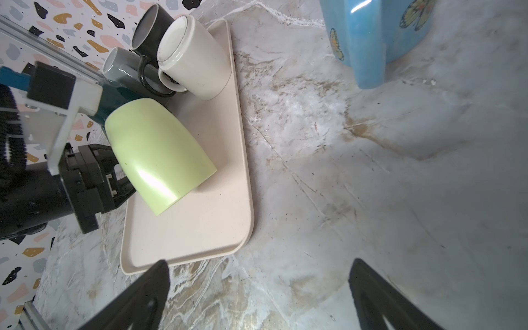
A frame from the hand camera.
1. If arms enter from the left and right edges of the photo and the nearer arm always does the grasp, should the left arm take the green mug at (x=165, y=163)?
yes
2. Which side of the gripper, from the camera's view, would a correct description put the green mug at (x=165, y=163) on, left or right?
left
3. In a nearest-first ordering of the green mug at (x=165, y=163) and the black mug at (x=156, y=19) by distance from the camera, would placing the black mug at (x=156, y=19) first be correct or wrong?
wrong
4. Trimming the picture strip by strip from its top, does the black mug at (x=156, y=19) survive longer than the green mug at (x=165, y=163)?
no
